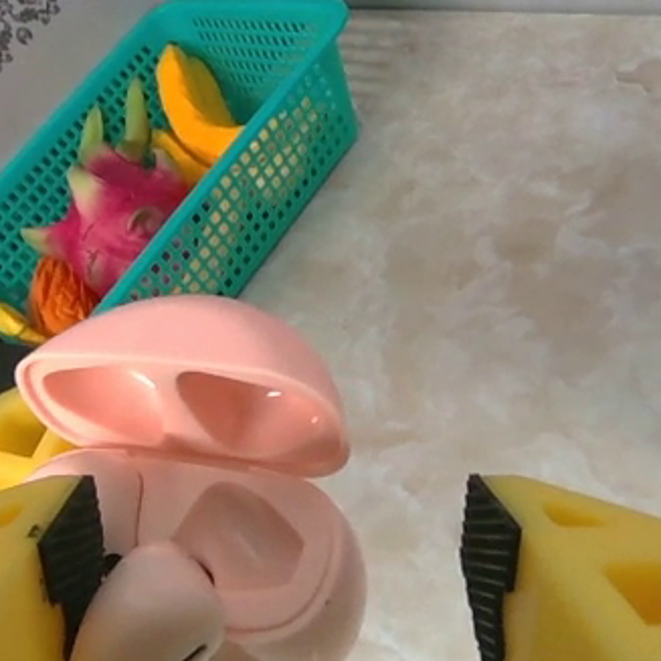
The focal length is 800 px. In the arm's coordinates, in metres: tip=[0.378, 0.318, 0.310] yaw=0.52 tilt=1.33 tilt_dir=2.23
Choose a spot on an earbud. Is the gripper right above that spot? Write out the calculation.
Earbud: at (138, 621)
Where the gripper would land: below the picture
Offset right in the picture ≈ -0.013 m
Offset up in the picture ≈ -0.012 m, after correcting for the viewing angle (in raw pixels, the point is above the landing spot)
Picture right, in the arm's axes = (cos(yaw), sin(yaw)) = (cos(0.52), sin(0.52)) = (0.868, 0.497)
Picture up, in the arm's axes = (-sin(yaw), cos(yaw)) = (-0.497, 0.868)
Move = offset right × picture right + offset up × picture up = -0.013 × (0.868, 0.497) + (-0.012) × (-0.497, 0.868) = (-0.005, -0.017) m
Target = tip + move = (0.378, 0.318) + (-0.005, -0.017) = (0.373, 0.301) m
Length of the move = √((-0.005)² + (-0.017)²) = 0.018 m
Lined up (within 0.02 m)? 0.018 < 0.02, so yes
